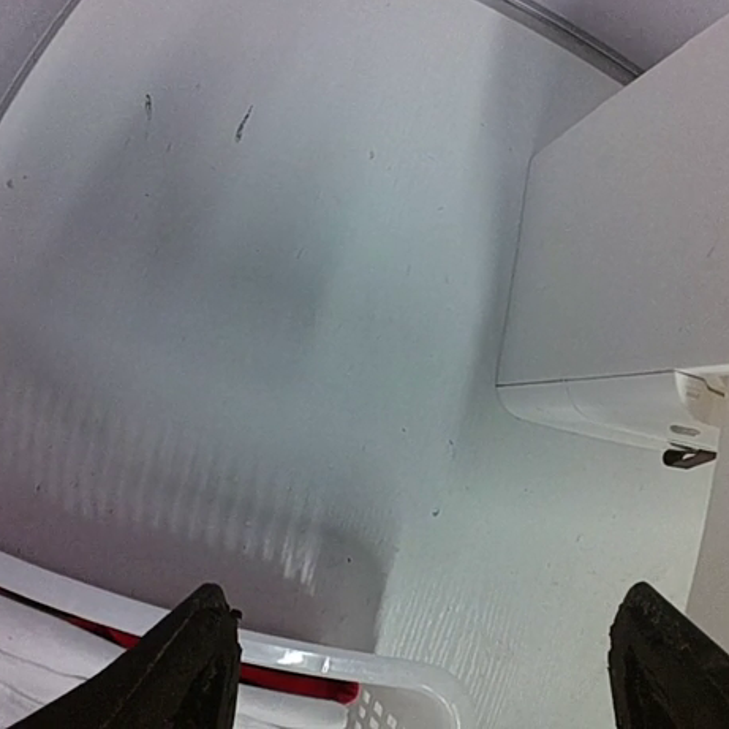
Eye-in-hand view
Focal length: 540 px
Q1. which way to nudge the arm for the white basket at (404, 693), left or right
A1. In the photo, the white basket at (404, 693) is found to the left of the gripper.

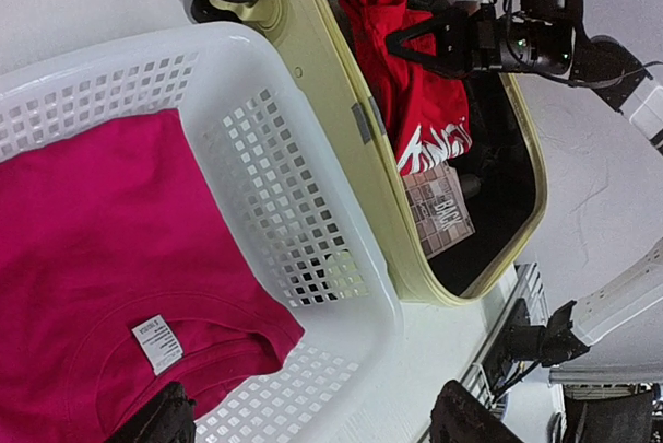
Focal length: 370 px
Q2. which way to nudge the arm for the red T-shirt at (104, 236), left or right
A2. In the photo, the red T-shirt at (104, 236) is found to the left of the gripper.

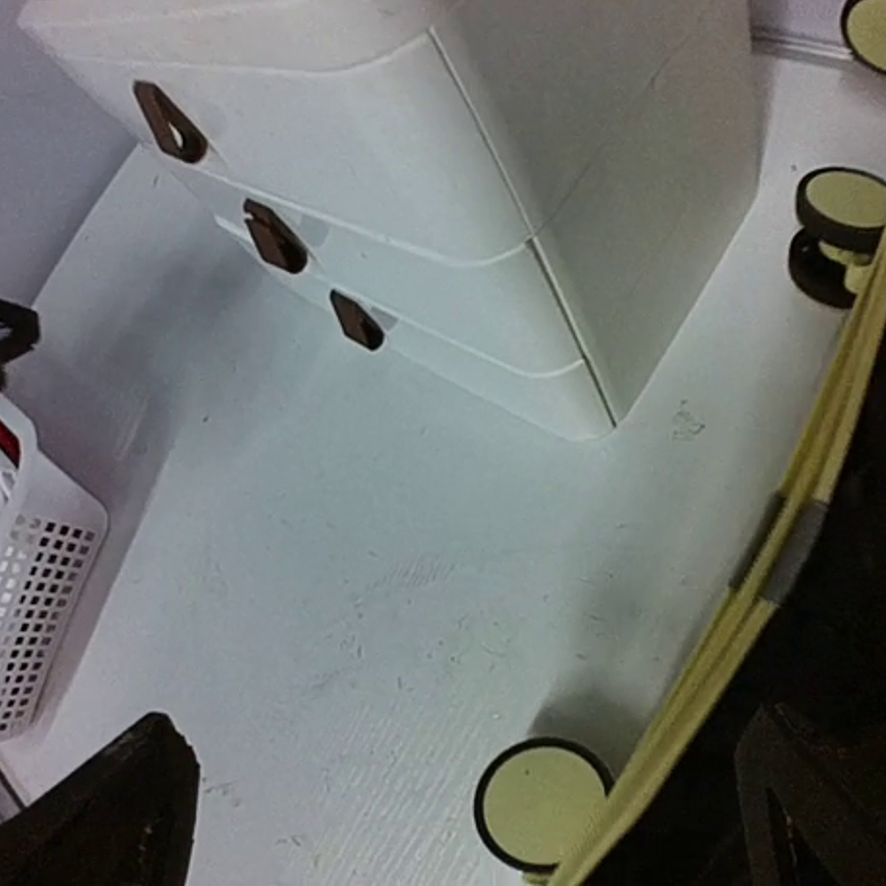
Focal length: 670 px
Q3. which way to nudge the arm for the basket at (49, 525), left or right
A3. In the photo, the basket at (49, 525) is found to the left of the gripper.

